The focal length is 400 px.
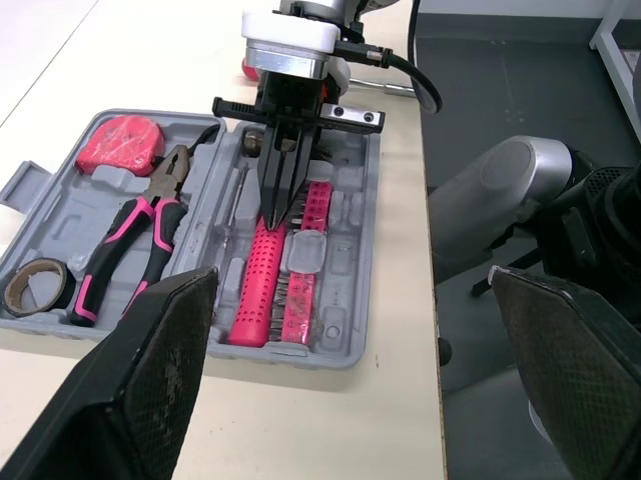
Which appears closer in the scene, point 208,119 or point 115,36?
point 208,119

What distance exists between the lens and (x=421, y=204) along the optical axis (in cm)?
29.6

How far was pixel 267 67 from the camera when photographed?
7.37 inches

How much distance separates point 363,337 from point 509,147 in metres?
0.279

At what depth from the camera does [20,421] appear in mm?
218

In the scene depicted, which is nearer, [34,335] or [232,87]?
[34,335]

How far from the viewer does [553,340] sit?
7.6 cm

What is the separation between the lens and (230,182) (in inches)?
11.50

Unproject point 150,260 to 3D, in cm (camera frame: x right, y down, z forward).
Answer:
(-11.2, 1.3, 25.6)

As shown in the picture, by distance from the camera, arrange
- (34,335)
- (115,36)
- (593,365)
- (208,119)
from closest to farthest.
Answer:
(593,365) < (34,335) < (208,119) < (115,36)

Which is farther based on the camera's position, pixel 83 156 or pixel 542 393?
pixel 83 156

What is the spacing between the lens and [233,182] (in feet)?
0.957

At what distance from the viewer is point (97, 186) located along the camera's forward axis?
30.5 centimetres

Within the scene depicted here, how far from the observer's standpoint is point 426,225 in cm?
28.5

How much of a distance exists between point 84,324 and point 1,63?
0.357 m

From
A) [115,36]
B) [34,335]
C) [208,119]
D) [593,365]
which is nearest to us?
[593,365]

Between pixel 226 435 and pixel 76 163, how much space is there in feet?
0.785

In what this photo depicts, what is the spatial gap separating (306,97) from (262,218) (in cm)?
8.5

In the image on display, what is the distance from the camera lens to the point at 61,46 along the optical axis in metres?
0.430

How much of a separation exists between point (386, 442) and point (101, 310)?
189 millimetres

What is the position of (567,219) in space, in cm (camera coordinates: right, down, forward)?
(18.9, -1.7, 30.2)

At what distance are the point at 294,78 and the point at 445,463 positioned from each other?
9.13 inches

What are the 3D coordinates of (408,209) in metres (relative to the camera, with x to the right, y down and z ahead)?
(0.064, -0.024, 0.294)
